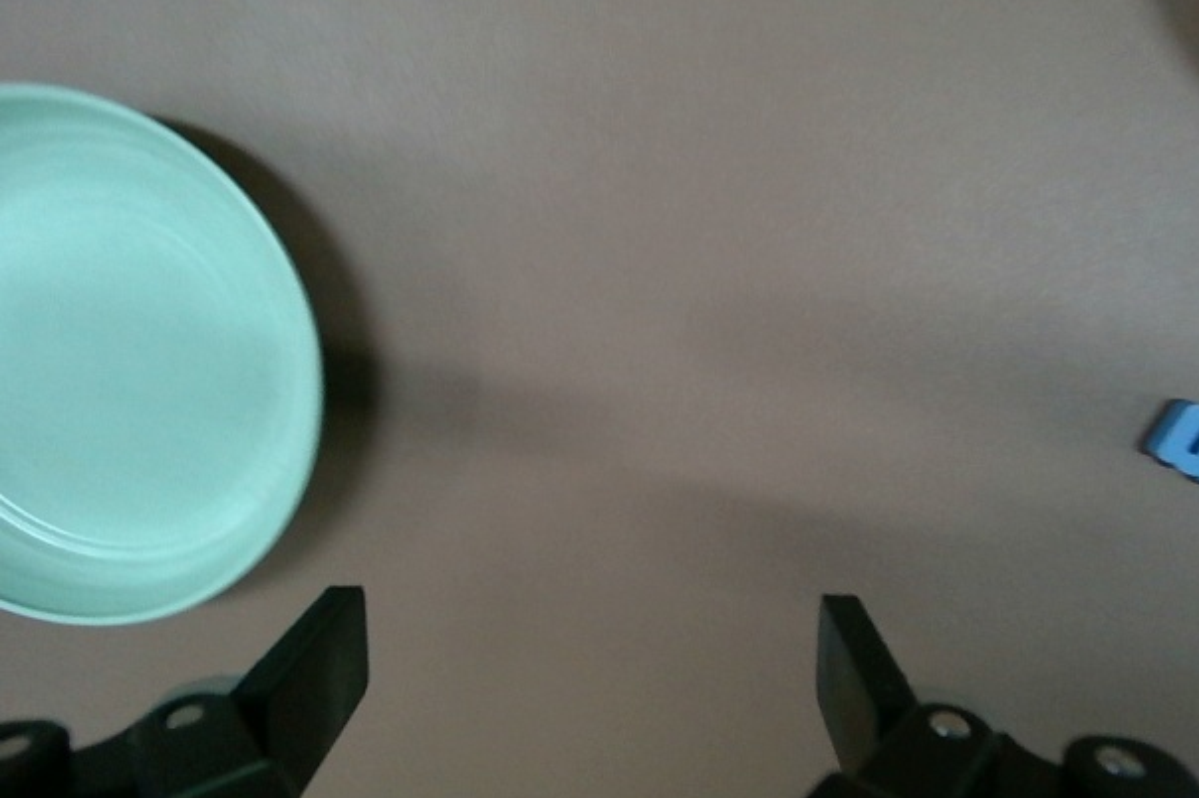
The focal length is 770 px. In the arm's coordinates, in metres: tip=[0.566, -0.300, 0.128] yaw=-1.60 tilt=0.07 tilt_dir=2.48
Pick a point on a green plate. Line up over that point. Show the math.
Green plate: at (141, 354)
Where the gripper would land: (630, 448)
Offset right in the picture ≈ -0.189 m
Offset up in the picture ≈ 0.040 m
Picture right, in the arm's axes = (cos(yaw), sin(yaw)) = (cos(-1.60), sin(-1.60)) = (-0.029, -1.000)
Picture up, in the arm's axes = (-sin(yaw), cos(yaw)) = (1.000, -0.029)
Move = offset right * picture right + offset up * picture up = -0.189 * (-0.029, -1.000) + 0.040 * (1.000, -0.029) = (0.045, 0.188) m
Goal = tip + move = (0.566, -0.300) + (0.045, 0.188) = (0.611, -0.112) m
Length of the move = sqrt(0.045^2 + 0.188^2) = 0.193 m
Lined up before the move (within 0.02 m)? 0.193 >= 0.02, so no
